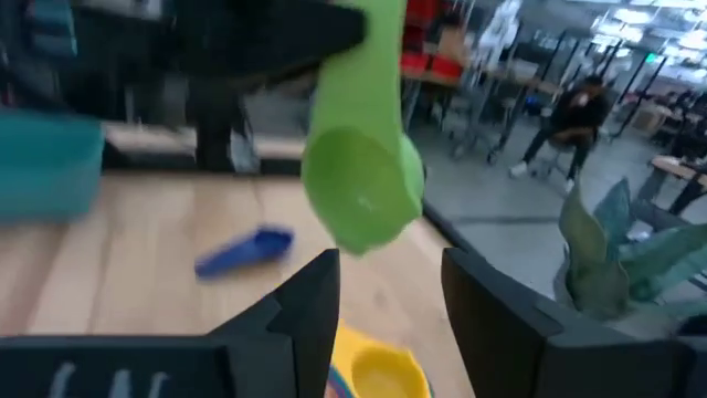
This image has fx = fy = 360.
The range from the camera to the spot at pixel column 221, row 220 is 506 millimetres.
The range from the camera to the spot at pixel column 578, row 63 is 3769 millimetres.
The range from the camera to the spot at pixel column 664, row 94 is 3749 millimetres.
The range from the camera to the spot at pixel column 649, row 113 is 3837 millimetres.
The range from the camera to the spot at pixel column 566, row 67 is 3766 millimetres.
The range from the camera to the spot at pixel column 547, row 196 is 3194 millimetres.
